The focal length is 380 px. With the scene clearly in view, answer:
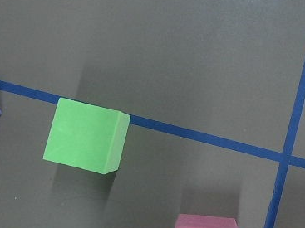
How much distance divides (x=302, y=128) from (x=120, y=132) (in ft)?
0.635

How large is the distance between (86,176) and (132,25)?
0.174 m

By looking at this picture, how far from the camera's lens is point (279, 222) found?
39.7 centimetres

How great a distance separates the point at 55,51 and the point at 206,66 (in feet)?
0.558

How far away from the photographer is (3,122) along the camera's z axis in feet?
1.457

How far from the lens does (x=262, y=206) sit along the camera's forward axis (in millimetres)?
401

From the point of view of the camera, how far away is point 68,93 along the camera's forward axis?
437mm

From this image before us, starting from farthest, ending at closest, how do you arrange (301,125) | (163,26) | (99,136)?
1. (163,26)
2. (301,125)
3. (99,136)

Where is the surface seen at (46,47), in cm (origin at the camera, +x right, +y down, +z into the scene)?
(-11.8, -7.5, 44.4)

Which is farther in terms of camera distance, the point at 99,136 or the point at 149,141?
the point at 149,141

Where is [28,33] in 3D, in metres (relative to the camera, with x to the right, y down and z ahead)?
(-0.139, -0.091, 0.447)

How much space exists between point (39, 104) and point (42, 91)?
0.015 m

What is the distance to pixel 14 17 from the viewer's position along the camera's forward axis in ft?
1.479

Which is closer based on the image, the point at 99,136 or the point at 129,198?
the point at 99,136

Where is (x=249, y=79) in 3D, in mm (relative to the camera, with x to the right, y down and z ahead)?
(106, -38, 411)

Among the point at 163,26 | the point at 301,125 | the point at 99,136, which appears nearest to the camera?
the point at 99,136

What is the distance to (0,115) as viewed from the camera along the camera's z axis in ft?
1.460

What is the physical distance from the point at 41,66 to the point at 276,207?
0.986ft

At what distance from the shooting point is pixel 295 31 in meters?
0.407

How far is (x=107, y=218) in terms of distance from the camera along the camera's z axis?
0.422 meters

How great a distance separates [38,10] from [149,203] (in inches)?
9.84

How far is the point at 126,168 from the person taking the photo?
0.423 metres
